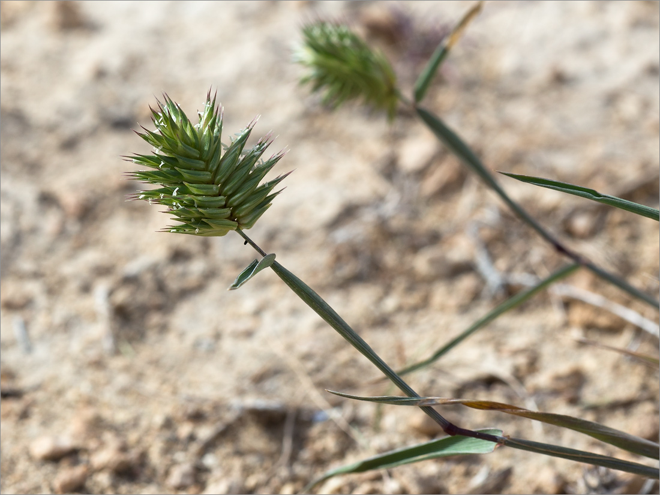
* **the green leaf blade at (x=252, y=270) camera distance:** 10.4 cm
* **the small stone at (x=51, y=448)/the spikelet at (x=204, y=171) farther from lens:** the small stone
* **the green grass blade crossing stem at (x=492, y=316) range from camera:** 13.9 cm
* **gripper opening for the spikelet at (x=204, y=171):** 1.7 cm
